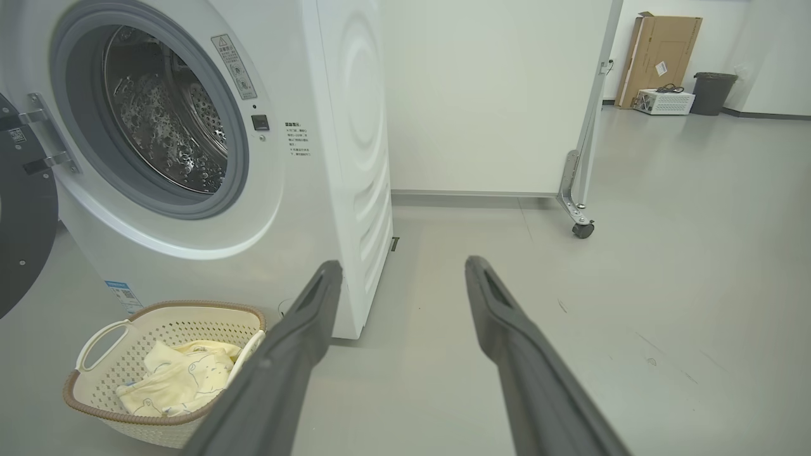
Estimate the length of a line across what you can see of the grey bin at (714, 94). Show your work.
Physical span ≈ 26.8 cm
Opposite edges: (693, 91), (727, 96)
Apparent span = √((727 − 693)² + (96 − 91)²) = 34 px
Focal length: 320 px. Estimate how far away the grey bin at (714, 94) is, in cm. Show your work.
Distance = focal length × physical span ÷ apparent span = 320 × 26.8 ÷ 34 = 252.2 cm
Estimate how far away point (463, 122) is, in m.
1.026
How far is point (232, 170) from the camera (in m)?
0.489
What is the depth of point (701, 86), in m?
2.404
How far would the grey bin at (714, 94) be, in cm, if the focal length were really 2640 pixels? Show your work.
Distance = focal length × physical span ÷ apparent span = 2640 × 26.8 ÷ 34 = 2080.9 cm
